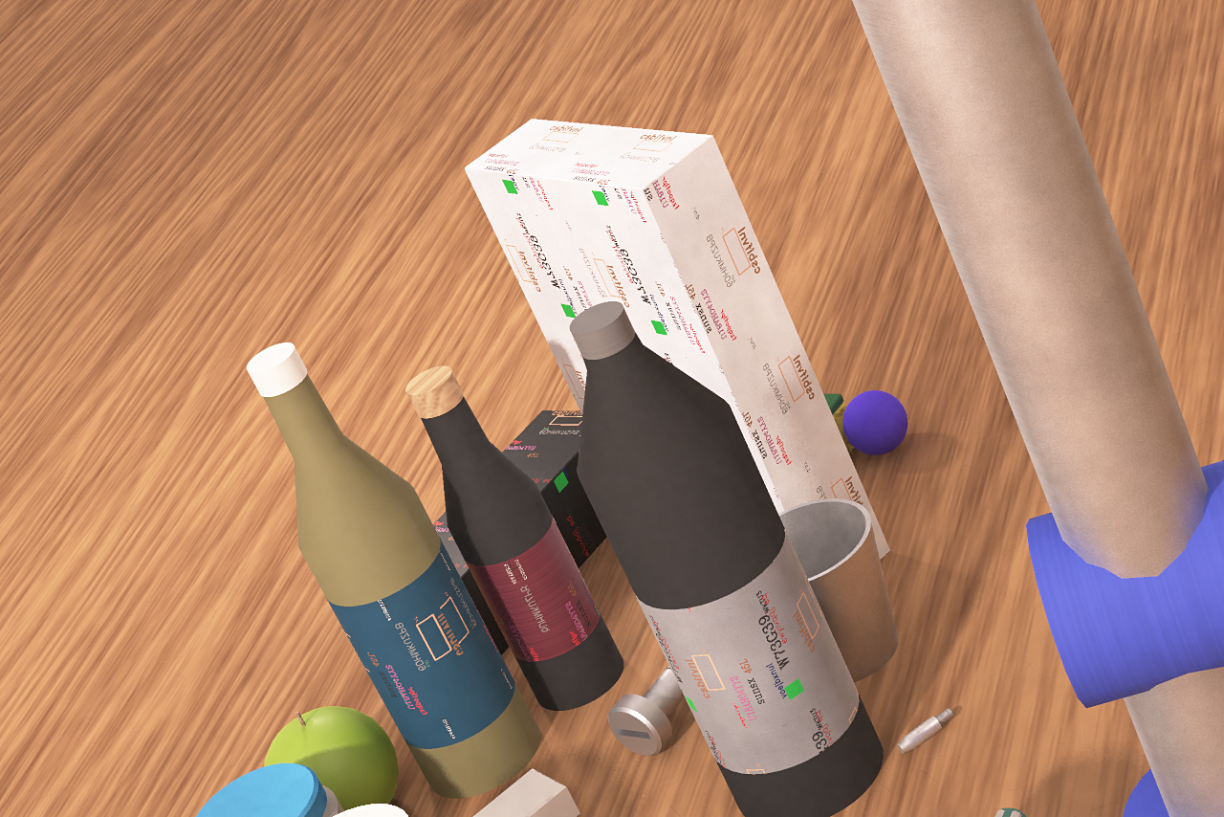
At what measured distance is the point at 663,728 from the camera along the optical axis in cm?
155.1

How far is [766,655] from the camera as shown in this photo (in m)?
1.402

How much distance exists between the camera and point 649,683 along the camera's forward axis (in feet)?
5.360

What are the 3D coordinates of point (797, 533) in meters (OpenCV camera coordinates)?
(0.110, 0.074, 1.578)

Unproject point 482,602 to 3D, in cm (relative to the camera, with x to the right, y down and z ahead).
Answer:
(-8.4, 12.6, 171.7)

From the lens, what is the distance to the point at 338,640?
1.836m

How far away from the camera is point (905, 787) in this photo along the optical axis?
1.446 metres

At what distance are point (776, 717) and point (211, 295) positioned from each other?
1.203 metres

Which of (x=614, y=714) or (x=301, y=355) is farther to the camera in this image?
(x=301, y=355)

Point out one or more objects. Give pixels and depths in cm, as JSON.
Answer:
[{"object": "bottle", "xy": [516, 554], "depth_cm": 159.1}, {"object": "plug", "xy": [924, 731], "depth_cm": 146.9}]

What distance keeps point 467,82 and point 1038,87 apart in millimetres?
1680

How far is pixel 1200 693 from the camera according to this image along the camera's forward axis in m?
1.208

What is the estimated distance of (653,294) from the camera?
1.553 meters

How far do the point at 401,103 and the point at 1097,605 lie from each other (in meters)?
1.667

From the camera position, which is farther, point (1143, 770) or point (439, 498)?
point (439, 498)

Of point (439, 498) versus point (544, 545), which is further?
point (439, 498)

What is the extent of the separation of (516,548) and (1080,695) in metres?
0.473

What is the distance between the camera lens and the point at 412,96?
2747 mm
